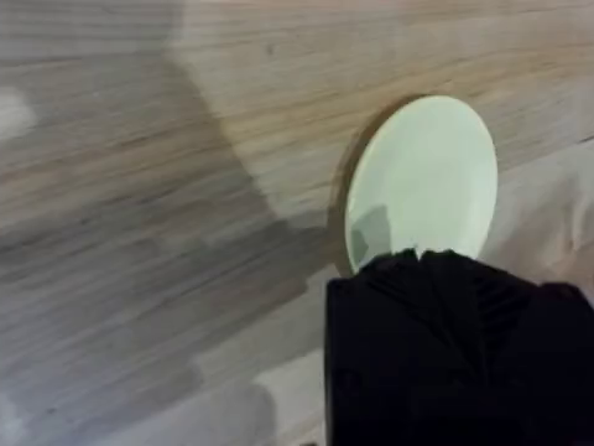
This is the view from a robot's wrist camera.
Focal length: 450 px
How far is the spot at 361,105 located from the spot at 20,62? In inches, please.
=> Around 5 inches, point to point.
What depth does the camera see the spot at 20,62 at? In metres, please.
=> Approximately 0.14 metres.
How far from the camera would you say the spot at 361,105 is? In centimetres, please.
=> Maybe 21 centimetres.
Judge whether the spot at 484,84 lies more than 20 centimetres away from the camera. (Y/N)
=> Y
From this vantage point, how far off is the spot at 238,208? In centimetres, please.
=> That's 19 centimetres.
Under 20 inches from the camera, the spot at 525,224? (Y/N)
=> Y
